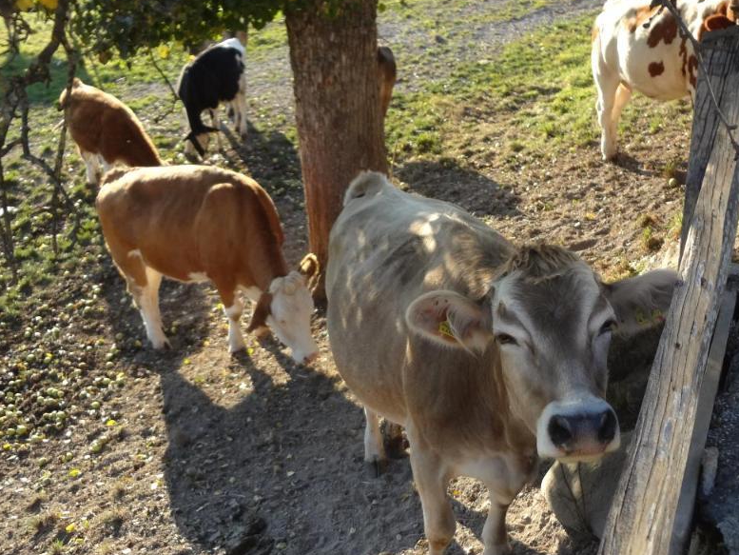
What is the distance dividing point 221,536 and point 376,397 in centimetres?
184

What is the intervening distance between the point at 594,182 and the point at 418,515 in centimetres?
530

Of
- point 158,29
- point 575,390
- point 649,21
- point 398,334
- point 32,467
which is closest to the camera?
point 575,390

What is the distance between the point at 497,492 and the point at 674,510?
1841 mm

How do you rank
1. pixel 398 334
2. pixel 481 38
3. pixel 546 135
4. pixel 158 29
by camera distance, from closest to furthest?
pixel 398 334, pixel 158 29, pixel 546 135, pixel 481 38

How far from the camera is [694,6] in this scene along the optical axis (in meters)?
8.82

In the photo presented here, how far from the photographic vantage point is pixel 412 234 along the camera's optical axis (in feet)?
16.2

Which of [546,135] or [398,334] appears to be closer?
[398,334]

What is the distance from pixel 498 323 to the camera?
3269mm

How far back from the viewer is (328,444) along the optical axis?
21.0ft

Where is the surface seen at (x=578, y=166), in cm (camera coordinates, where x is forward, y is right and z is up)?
(972, 267, 142)

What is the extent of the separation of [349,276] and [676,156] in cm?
573

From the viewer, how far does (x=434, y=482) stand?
163 inches

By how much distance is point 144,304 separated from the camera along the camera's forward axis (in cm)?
816

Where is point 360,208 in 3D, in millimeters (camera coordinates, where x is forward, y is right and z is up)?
(5896, -58, 516)

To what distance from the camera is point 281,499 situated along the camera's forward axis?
5.93 metres

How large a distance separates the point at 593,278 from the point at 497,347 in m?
0.54

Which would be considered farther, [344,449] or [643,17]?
[643,17]

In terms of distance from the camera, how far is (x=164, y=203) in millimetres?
7733

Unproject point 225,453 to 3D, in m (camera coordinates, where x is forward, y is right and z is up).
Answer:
(6.65, -1.22, -1.50)

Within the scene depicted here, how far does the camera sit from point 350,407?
677cm

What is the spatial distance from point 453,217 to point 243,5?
2.05m

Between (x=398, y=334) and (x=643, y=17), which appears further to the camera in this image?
(x=643, y=17)
